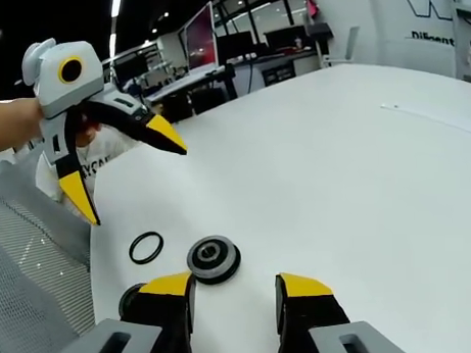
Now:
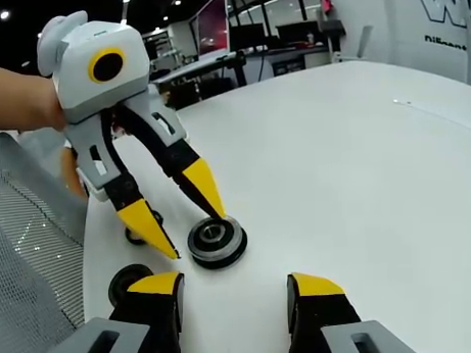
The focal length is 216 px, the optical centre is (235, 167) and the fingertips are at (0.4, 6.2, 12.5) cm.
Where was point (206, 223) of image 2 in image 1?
[203, 244]
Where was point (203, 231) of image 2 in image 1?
[200, 251]
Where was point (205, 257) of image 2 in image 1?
[204, 274]
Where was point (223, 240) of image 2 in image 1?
[218, 258]
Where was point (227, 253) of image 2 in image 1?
[223, 270]
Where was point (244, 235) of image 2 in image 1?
[237, 252]
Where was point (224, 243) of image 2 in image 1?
[219, 261]
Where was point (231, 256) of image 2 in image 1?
[227, 272]
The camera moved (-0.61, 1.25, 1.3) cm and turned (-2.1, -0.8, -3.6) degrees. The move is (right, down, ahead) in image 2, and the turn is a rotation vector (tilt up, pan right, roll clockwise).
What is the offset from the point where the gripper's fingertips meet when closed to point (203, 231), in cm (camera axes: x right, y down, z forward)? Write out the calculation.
Match in image 1: (200, 251)
Lens distortion: small
With the camera's turn undone = (200, 251) rotated by (2.1, 0.8, 3.6) degrees = (199, 240)
Shift in y = 240 - 231 = 9 px, too small to triangulate
Estimated depth ~ 15.7 cm
Right of the camera ~ -2.4 cm
Down from the camera ~ 4.8 cm
From the fingertips = (right, down, depth) - fingertips = (-2.4, 4.8, 15.7) - (0.4, 6.2, 12.5) = (-2.8, -1.4, 3.2) cm
Between the fingers? no
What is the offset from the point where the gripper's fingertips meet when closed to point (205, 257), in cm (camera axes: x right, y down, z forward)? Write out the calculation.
Match in image 1: (204, 274)
Lens distortion: too large to triangulate
Estimated depth ~ 14.1 cm
Right of the camera ~ -2.1 cm
Down from the camera ~ 6.3 cm
From the fingertips = (right, down, depth) - fingertips = (-2.1, 6.3, 14.1) - (0.4, 6.2, 12.5) = (-2.5, 0.1, 1.6) cm
Between the fingers? no
